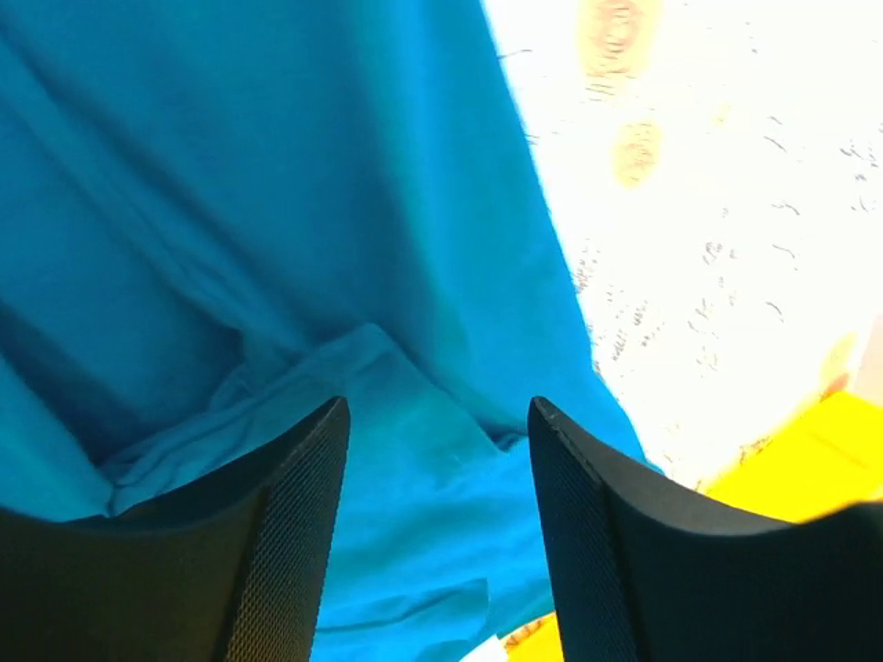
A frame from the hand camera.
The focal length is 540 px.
- end effector tip to the teal cloth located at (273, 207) distance: 6.6 cm
